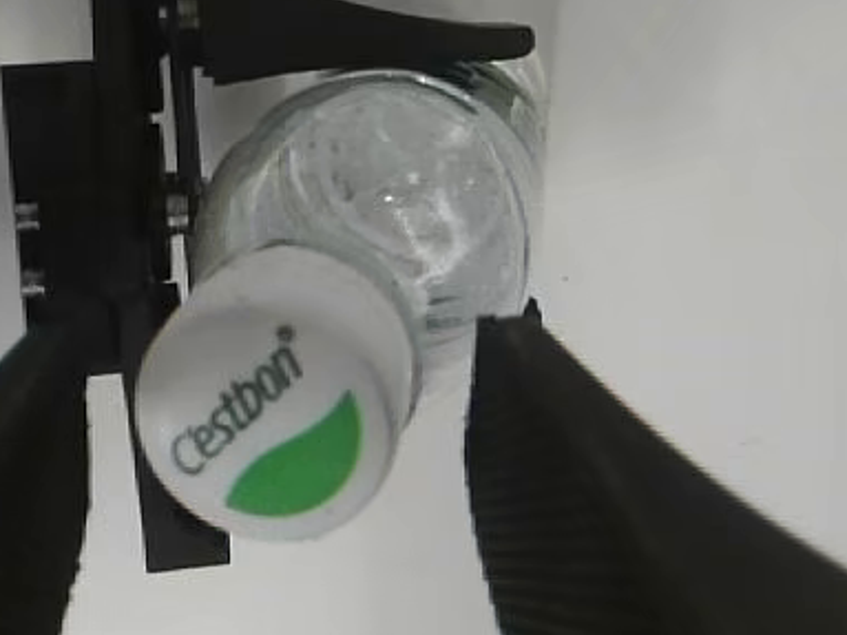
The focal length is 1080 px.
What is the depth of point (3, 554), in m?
0.089
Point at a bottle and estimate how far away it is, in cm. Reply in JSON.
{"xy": [366, 224], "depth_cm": 17.2}
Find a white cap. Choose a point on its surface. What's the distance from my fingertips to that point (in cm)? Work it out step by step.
Where the fingertips would meet: pixel (281, 400), depth: about 12.1 cm
White cap: pixel (277, 379), depth: about 11.4 cm
Forward = object depth - fingertip depth = 11.4 - 12.1 = -0.7 cm
Right of the fingertips: about 0.0 cm
Down from the fingertips: about -0.4 cm
Distance = sqrt(forward^2 + right^2 + down^2) = sqrt((-0.7)^2 + 0.0^2 + (-0.4)^2) = 0.8 cm
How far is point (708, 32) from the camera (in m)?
0.266
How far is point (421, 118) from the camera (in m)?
0.179
